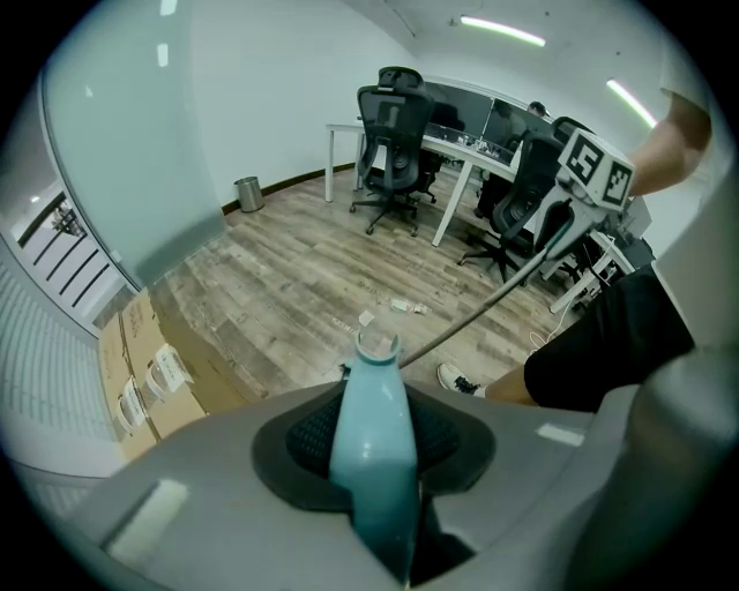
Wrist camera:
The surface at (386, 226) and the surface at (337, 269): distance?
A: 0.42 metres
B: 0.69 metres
B
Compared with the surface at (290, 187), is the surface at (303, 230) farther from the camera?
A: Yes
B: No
B
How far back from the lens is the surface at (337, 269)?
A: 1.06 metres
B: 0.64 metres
A
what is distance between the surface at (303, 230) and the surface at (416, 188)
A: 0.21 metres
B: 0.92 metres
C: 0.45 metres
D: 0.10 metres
B
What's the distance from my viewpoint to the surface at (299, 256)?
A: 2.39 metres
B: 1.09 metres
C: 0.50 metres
B
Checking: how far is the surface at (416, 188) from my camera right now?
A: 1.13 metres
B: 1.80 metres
A
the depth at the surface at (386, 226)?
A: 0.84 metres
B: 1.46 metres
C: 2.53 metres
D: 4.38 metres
B
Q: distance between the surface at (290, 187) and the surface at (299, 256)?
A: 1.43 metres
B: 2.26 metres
A
